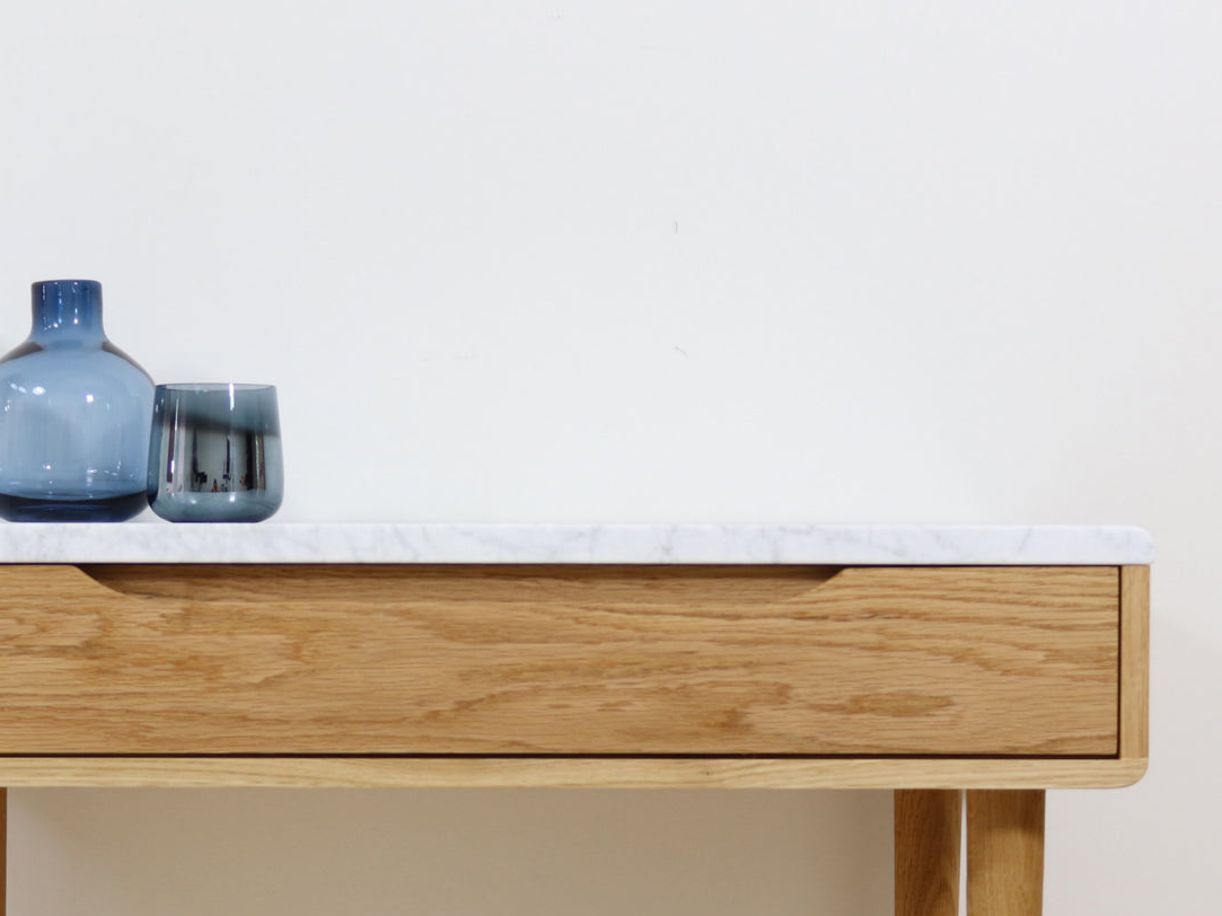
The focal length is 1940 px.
Ranking the white marble slab near column 449, row 542 and the blue glass vase near column 63, row 417 by distance from the camera, which comes out farther? the blue glass vase
dist the drawer near column 451, row 662 to the white marble slab near column 449, row 542? 0.08 m
Along the viewing direction, how far away is the drawer near column 451, row 662? 1.35 m
